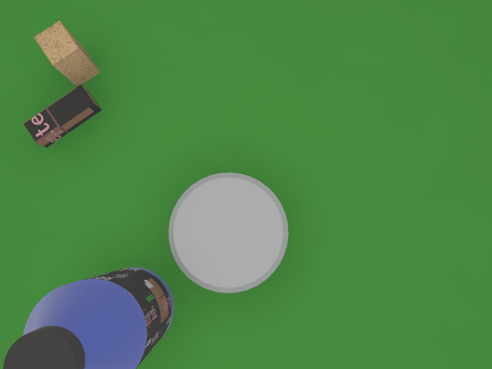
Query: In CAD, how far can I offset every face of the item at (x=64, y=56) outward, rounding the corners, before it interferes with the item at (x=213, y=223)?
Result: Approximately 12.0 cm.
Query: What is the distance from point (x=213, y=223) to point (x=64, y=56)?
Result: Approximately 15.5 cm.
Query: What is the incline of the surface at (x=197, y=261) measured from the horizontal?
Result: Approximately 0°.
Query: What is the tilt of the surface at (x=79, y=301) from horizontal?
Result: Approximately 66°.
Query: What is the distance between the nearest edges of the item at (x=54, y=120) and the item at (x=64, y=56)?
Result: Approximately 0.8 cm.
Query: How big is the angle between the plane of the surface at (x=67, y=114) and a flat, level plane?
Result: Approximately 0°.
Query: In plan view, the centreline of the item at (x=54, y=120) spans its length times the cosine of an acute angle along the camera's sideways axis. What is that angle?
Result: Approximately 36°.
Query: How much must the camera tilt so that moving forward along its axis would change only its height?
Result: Approximately 5°.
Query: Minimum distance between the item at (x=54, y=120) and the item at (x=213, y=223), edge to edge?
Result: Approximately 9.6 cm.
